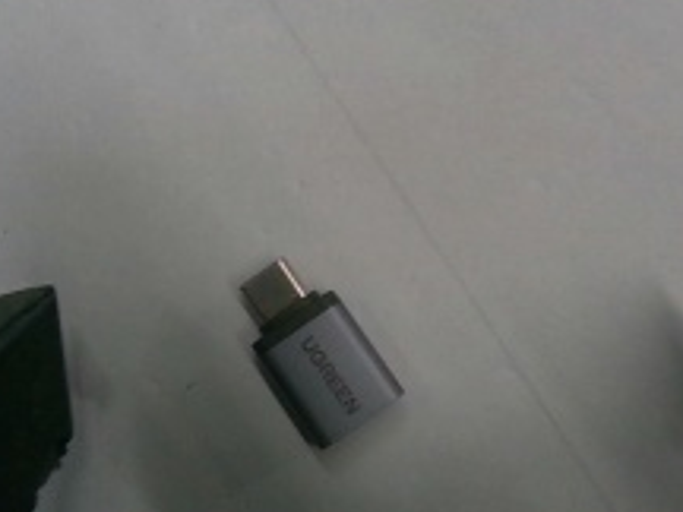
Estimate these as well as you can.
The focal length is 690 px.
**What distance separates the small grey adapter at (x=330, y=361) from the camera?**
It's about 9.8 cm away.

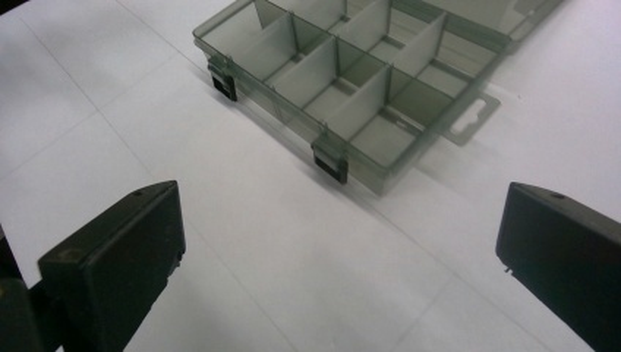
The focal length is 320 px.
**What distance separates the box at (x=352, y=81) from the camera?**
It's about 25.3 cm away.

